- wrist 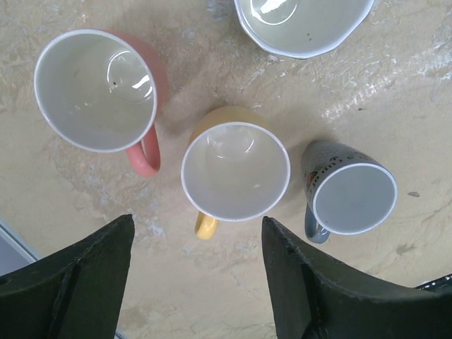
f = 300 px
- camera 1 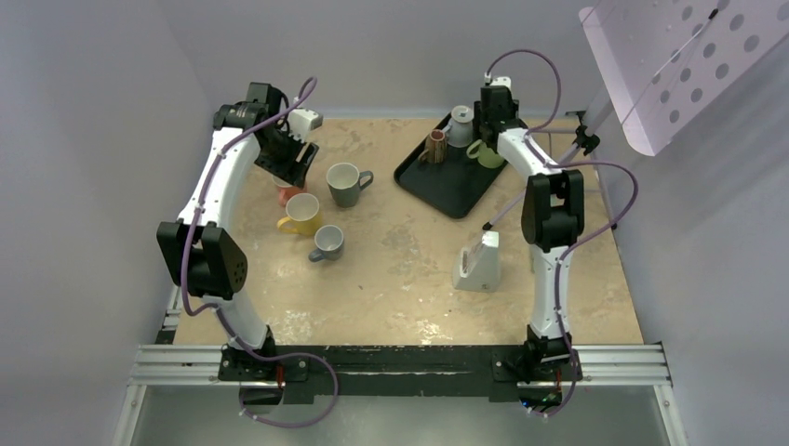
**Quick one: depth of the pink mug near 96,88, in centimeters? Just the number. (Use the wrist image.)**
26.0

